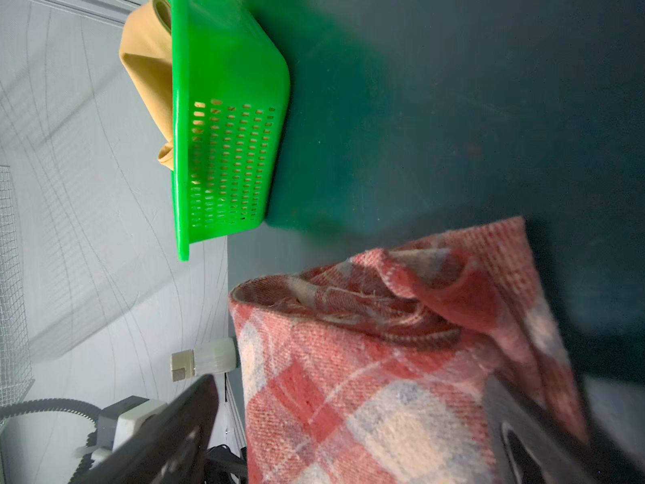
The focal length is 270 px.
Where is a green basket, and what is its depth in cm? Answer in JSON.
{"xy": [230, 69], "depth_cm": 22.2}
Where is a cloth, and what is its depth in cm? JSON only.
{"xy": [373, 340], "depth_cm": 11.7}
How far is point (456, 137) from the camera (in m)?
0.12
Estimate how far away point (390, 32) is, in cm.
15.7
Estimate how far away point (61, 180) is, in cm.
50.2
